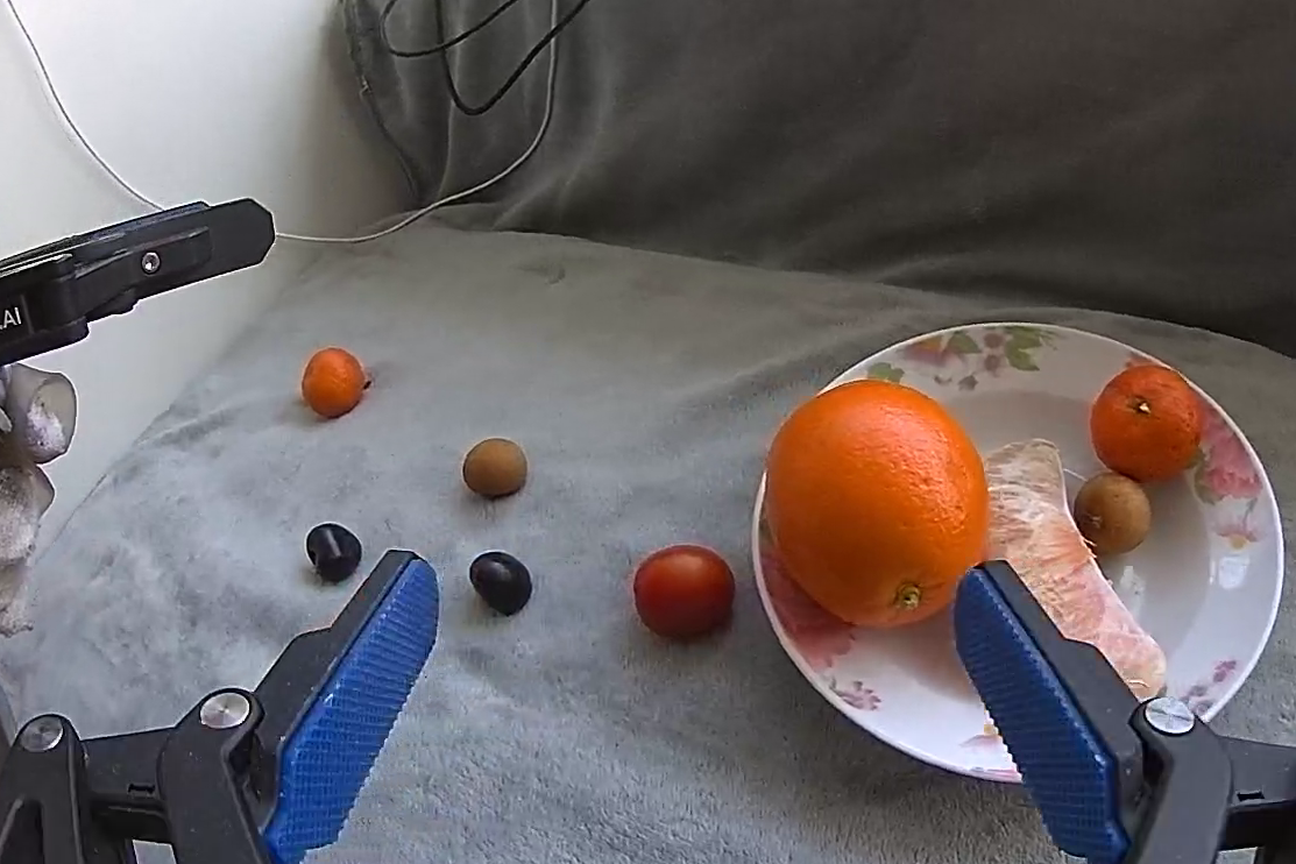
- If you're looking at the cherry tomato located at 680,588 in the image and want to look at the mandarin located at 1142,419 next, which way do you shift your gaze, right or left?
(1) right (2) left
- (1)
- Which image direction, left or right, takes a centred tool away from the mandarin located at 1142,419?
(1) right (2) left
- (2)
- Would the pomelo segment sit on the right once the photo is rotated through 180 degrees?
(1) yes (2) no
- (2)
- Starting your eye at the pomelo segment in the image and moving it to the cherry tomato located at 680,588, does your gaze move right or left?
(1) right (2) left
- (2)
